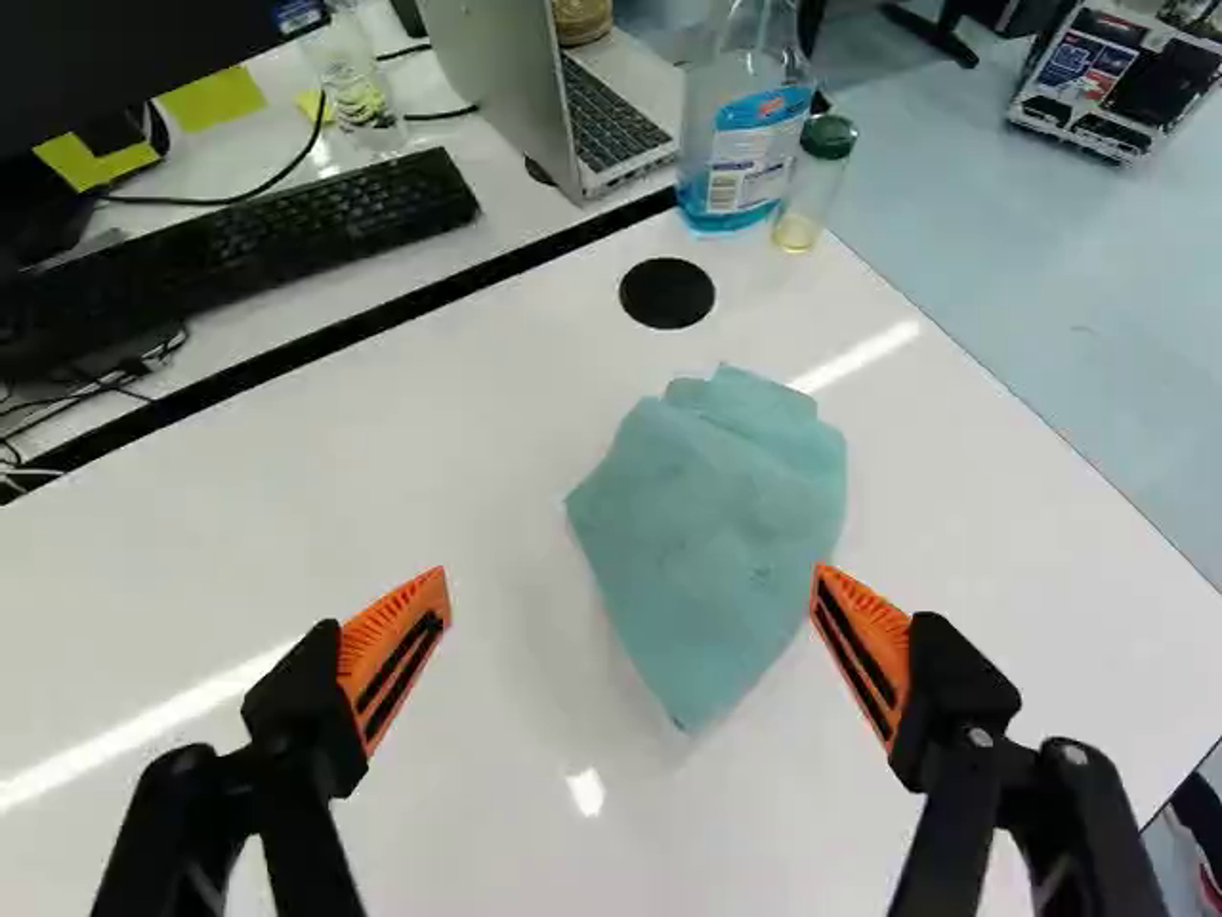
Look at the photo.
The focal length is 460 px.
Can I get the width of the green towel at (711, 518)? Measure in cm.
20.9 centimetres.
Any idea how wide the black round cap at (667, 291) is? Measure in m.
0.090 metres.
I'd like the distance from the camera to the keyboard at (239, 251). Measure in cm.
40.6 centimetres.
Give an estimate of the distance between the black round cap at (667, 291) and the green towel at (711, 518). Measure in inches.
9.9 inches.
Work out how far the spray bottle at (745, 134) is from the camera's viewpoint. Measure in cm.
37.8 centimetres.
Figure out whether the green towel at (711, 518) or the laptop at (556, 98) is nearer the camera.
The green towel.
